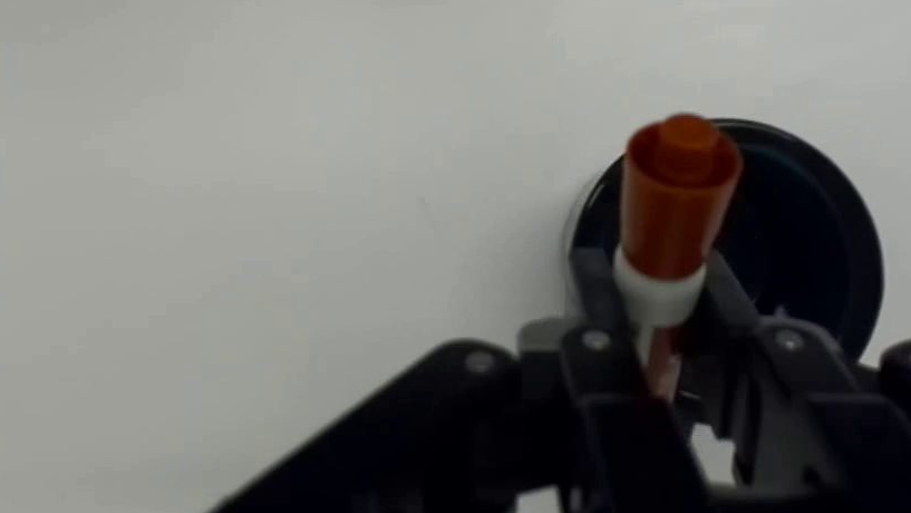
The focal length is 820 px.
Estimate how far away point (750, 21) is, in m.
0.359
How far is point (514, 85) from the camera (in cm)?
36.0
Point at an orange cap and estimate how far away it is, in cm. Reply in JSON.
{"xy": [682, 157], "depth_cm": 12.7}
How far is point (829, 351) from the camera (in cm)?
12.4
